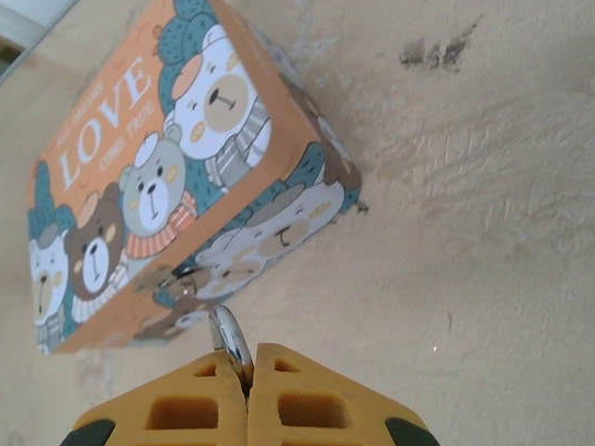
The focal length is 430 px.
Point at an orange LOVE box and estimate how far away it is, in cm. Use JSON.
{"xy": [195, 164], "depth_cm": 16.6}
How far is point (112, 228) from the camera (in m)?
0.196
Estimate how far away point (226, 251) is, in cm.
19.2
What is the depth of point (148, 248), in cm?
17.5
